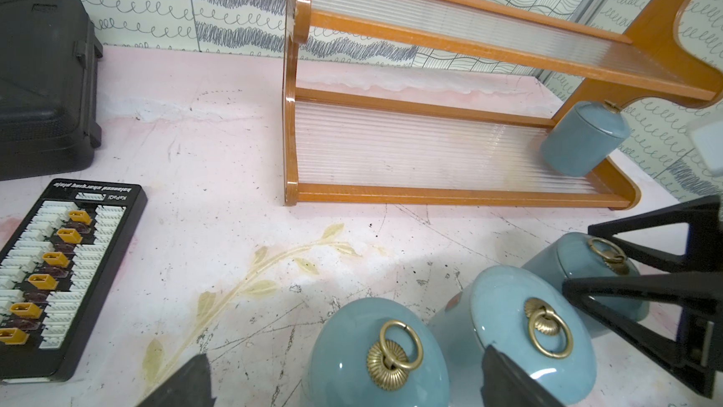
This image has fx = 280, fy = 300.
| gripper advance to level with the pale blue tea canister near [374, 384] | 2.2cm |
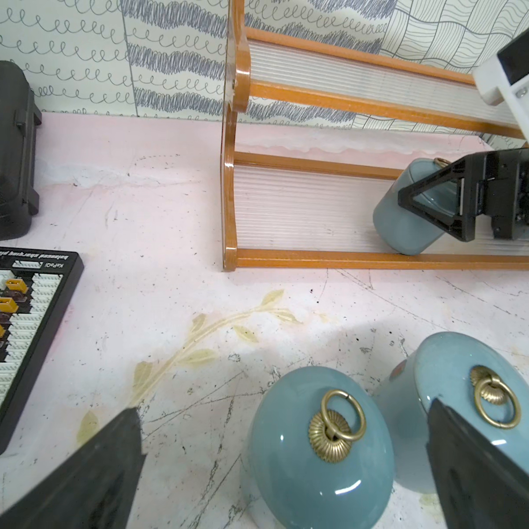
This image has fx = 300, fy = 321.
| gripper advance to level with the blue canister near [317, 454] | 2.2cm |
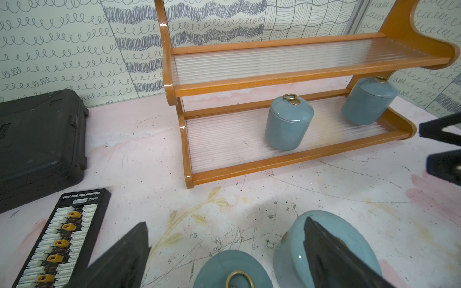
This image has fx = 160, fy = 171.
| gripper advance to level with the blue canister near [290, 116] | 19.8cm |
